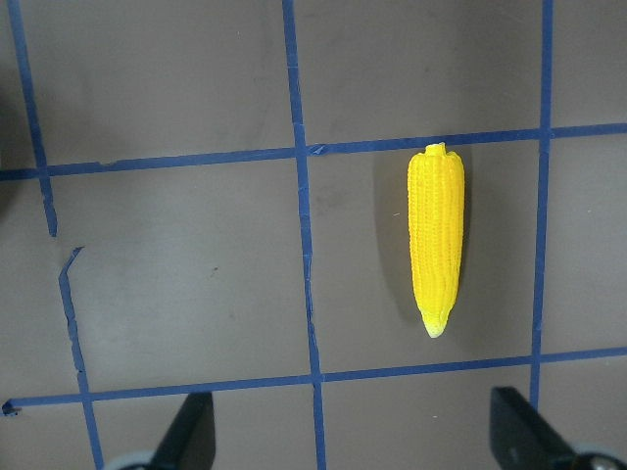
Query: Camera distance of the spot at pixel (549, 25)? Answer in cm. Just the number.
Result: 42
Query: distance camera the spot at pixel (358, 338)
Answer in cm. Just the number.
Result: 48
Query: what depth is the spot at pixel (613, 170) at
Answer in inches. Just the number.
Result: 18
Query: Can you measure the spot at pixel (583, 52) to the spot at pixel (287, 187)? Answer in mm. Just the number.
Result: 304
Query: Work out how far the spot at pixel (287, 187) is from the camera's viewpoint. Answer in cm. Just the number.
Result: 44
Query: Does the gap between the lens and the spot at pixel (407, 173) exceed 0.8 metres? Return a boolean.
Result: False
